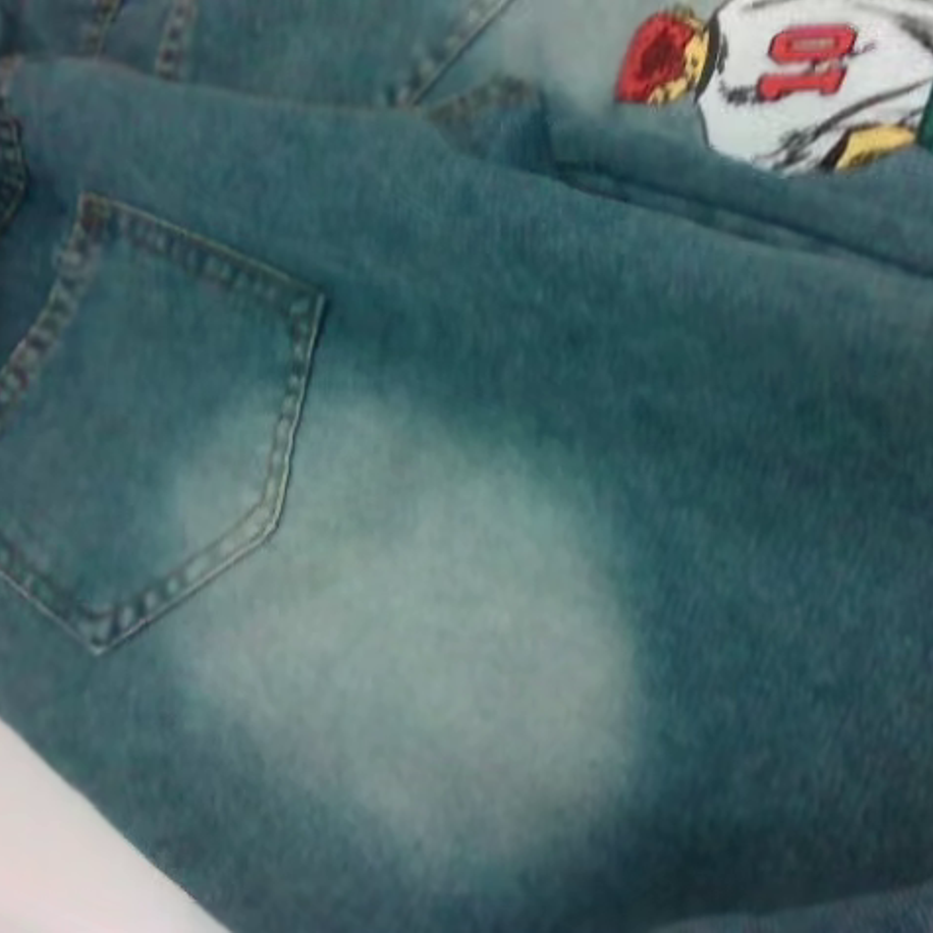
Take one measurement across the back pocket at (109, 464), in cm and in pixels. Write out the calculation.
True size ≈ 11.8 cm
Edges: (23, 597), (246, 257)
Apparent size = √((246 − 23)² + (597 − 257)²) = 407 px
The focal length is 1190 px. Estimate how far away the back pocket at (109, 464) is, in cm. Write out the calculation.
Depth = focal length × true size / apparent size = 1190 × 11.8 / 407 = 34.5 cm
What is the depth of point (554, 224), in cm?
26.1
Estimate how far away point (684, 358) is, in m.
0.259
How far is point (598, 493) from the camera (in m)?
0.271
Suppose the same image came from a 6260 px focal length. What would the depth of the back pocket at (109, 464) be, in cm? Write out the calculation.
Depth = focal length × true size / apparent size = 6260 × 11.8 / 407 = 181.5 cm
